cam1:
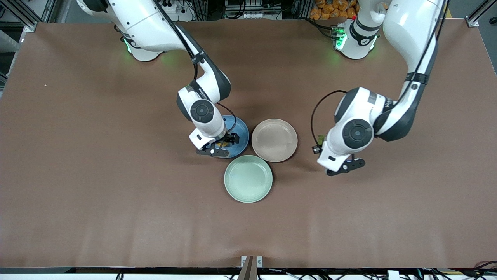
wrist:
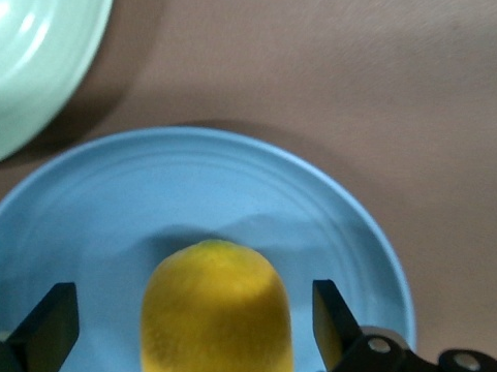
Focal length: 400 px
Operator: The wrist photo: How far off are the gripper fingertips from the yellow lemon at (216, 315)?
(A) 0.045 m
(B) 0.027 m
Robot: B
